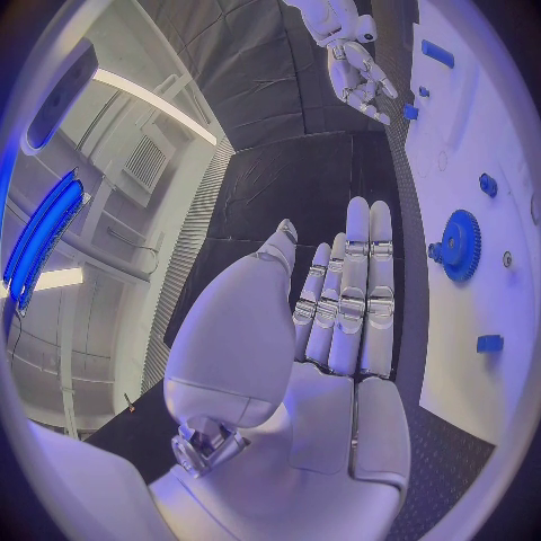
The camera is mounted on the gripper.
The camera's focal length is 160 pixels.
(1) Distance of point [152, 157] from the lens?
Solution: I'd say 1.402 metres.
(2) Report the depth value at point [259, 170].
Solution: About 1.079 metres from the camera.
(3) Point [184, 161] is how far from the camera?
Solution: Around 1.821 metres.
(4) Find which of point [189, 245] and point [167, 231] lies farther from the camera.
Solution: Point [167, 231] is farther.
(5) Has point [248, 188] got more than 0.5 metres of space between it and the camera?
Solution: yep
